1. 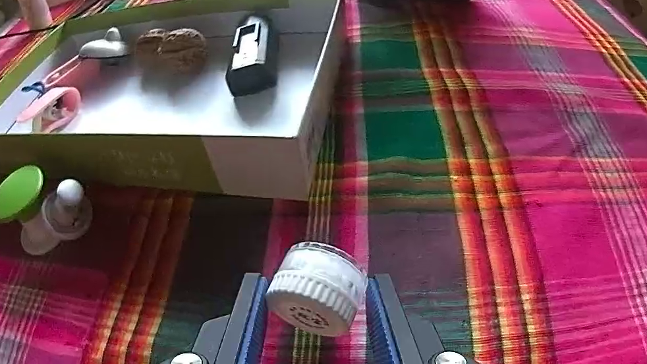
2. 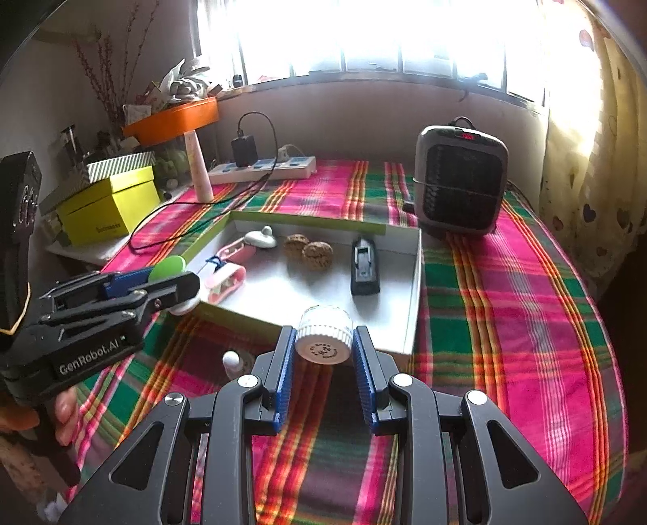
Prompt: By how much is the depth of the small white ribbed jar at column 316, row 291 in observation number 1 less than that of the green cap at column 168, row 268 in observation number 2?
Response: 45 mm

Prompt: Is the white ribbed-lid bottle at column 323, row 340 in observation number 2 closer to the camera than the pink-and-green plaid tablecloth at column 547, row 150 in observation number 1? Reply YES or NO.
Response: YES

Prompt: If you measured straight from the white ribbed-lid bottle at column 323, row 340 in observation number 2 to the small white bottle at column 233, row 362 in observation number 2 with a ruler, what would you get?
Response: About 87 mm

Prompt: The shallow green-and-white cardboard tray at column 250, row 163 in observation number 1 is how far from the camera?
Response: About 156 mm

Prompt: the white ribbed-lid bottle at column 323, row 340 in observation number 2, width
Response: About 25 mm

